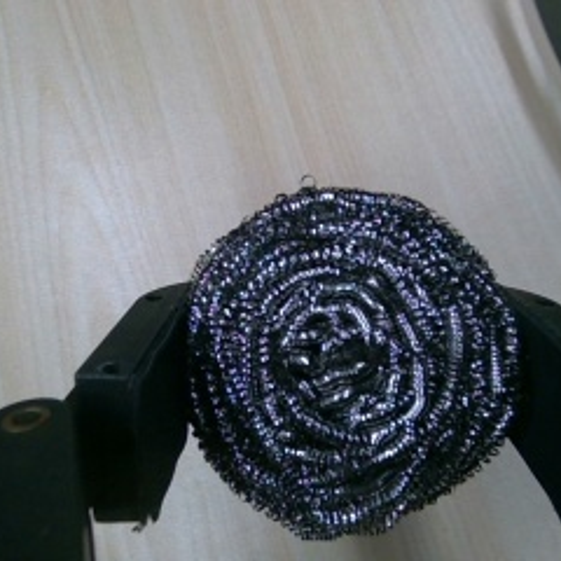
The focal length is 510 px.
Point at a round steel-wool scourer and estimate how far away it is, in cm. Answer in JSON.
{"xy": [356, 342], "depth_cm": 6.9}
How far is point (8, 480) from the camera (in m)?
0.05
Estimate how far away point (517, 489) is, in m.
0.14
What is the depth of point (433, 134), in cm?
16.1
